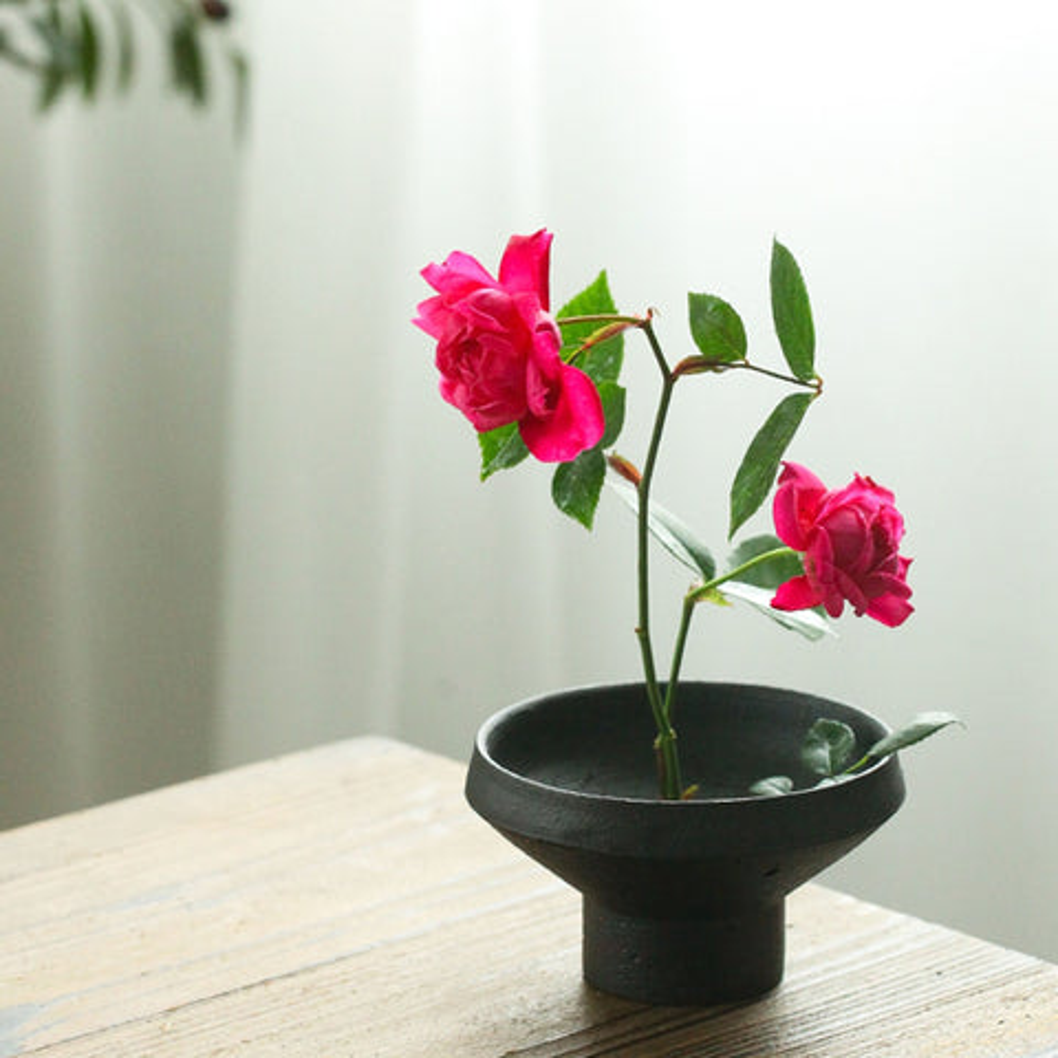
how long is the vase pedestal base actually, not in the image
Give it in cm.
I make the vase pedestal base about 7.4 cm.
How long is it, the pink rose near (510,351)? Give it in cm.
Around 8.0 cm, longest side.
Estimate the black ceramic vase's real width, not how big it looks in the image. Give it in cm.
Maybe 14.3 cm.
